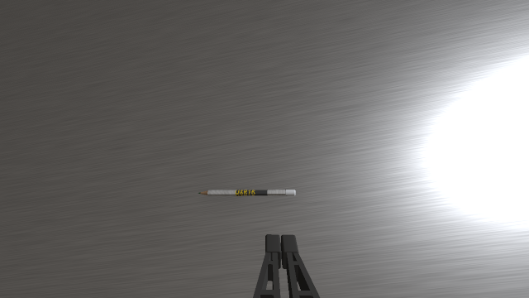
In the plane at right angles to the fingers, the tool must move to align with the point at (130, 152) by 8.8 inches left and 0.8 inches up.
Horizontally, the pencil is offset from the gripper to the left.
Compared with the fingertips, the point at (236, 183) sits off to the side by 2.0 inches left.
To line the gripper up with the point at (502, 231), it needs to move 9.7 inches right.
